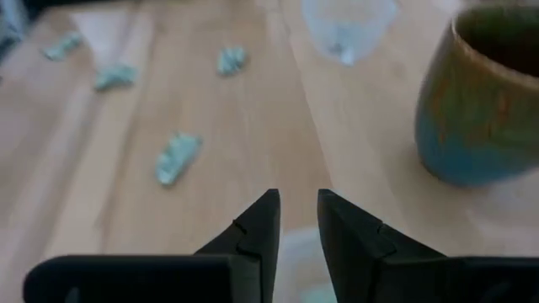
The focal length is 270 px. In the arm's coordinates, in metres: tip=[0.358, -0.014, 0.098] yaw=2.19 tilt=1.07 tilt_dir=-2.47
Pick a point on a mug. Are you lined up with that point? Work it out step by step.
Mug: at (477, 103)
Going straight down, the gripper lands at: (299, 278)
Gap right in the image ≈ 0.105 m
Gap up in the image ≈ 0.065 m
Image right, in the arm's axes = (cos(yaw), sin(yaw)) = (cos(2.19), sin(2.19)) = (-0.580, 0.814)
Image up, in the arm's axes = (-sin(yaw), cos(yaw)) = (-0.814, -0.580)
Move = gap right × image right + gap up × image up = 0.105 × (-0.580, 0.814) + 0.065 × (-0.814, -0.580) = (-0.114, 0.048) m
Goal = tip + move = (0.358, -0.014) + (-0.114, 0.048) = (0.244, 0.034) m
Length of the move = √((-0.114)² + 0.048²) = 0.124 m
Lined up (within 0.02 m)? 0.124 ≥ 0.02, so no
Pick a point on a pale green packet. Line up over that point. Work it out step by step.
Pale green packet: at (177, 156)
Going straight down, the gripper lands at: (299, 278)
Gap right in the image ≈ -0.106 m
Gap up in the image ≈ 0.106 m
Image right, in the arm's axes = (cos(yaw), sin(yaw)) = (cos(2.19), sin(2.19)) = (-0.580, 0.814)
Image up, in the arm's axes = (-sin(yaw), cos(yaw)) = (-0.814, -0.580)
Move = gap right × image right + gap up × image up = -0.106 × (-0.580, 0.814) + 0.106 × (-0.814, -0.580) = (-0.025, -0.148) m
Goal = tip + move = (0.358, -0.014) + (-0.025, -0.148) = (0.333, -0.162) m
Length of the move = √((-0.025)² + (-0.148)²) = 0.150 m
Lined up to begin with (within 0.02 m)? 0.150 ≥ 0.02, so no
